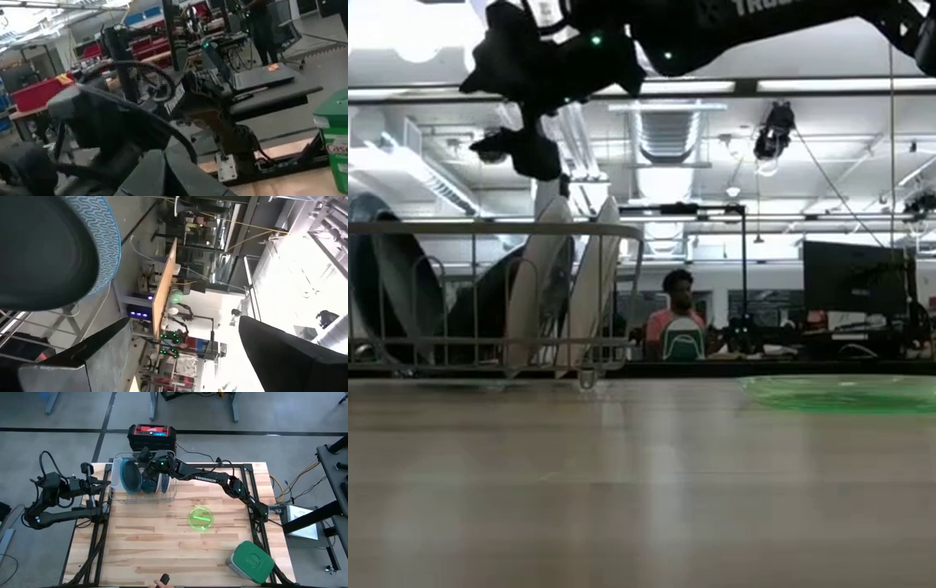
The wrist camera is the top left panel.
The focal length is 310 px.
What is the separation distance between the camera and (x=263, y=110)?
1335 mm

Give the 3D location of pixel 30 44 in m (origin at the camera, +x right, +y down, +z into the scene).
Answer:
(-2.301, -0.850, 4.781)

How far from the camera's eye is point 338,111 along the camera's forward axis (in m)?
0.661

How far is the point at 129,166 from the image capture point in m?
0.334

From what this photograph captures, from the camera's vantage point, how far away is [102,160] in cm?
32.6

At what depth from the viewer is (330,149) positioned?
697 mm

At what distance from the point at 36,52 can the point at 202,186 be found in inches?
206.83

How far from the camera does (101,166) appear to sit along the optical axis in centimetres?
31.7

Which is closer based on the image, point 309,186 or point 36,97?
point 309,186

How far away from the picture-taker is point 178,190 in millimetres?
83

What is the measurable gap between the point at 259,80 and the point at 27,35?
14.113ft

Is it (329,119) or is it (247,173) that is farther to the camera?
(247,173)

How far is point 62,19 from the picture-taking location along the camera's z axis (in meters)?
4.883

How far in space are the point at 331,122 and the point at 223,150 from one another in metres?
0.282

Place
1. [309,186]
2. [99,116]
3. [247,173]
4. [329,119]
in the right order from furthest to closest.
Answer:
1. [247,173]
2. [309,186]
3. [329,119]
4. [99,116]

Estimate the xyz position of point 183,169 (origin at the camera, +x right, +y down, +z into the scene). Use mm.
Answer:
(2, 20, 88)

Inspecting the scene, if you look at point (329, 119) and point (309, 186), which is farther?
point (309, 186)

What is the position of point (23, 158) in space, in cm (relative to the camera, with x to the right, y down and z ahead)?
(-11.6, 4.6, 22.7)

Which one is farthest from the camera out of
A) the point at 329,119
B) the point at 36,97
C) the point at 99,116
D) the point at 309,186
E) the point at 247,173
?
the point at 36,97

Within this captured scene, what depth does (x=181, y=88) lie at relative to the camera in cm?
59.1

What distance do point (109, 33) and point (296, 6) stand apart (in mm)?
4686

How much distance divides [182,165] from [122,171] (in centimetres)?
24.7

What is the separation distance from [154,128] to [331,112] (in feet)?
1.456
